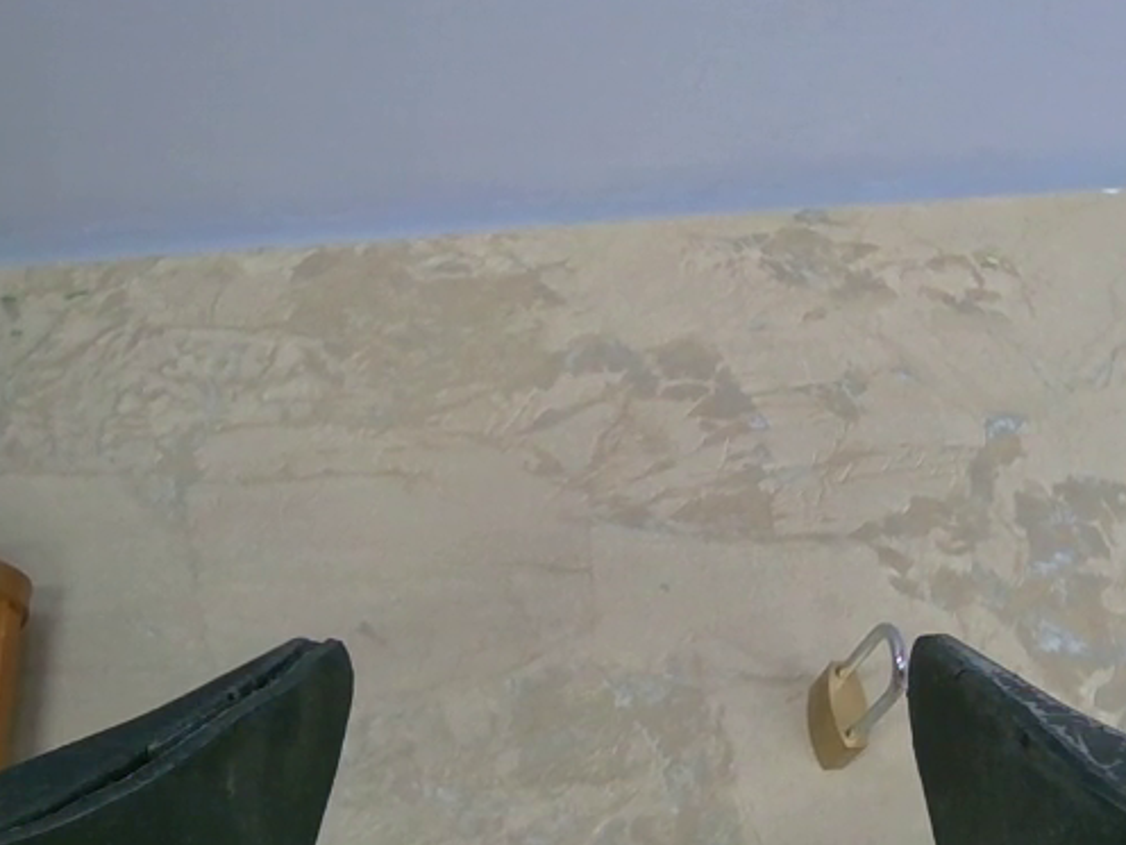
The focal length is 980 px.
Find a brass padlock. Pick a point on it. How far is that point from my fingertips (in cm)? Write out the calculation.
Where the fingertips would meet: at (623, 663), depth: about 14.8 cm
Brass padlock: at (843, 716), depth: about 32.2 cm
Forward = object depth - fingertip depth = 32.2 - 14.8 = 17.4 cm
Right of the fingertips: about 6.3 cm
Down from the fingertips: about 4.7 cm
Straight-line distance = sqrt(forward^2 + right^2 + down^2) = sqrt(17.4^2 + 6.3^2 + 4.7^2) = 19.1 cm
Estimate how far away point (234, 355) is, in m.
0.388
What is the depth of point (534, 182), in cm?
44.1
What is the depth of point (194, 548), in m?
0.342
